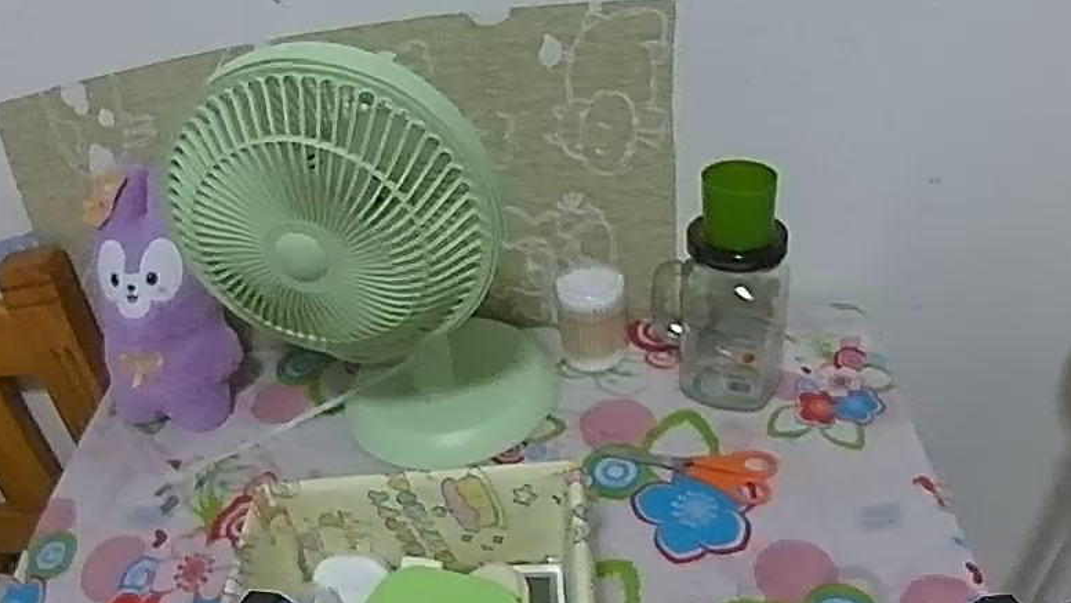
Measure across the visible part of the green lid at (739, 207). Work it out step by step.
Actual size ≈ 6.5 cm
Endpoints: (739, 159), (739, 253)
Size in pixels = 253 − 159 = 94 px
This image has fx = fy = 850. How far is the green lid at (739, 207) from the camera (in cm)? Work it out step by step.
Distance = focal length × actual size / size in pixels = 850 × 6.5 / 94 = 58.8 cm
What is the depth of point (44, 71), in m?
0.562
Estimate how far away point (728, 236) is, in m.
0.576
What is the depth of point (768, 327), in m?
0.610
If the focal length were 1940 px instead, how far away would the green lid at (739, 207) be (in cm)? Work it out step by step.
Distance = focal length × actual size / size in pixels = 1940 × 6.5 / 94 = 134.1 cm
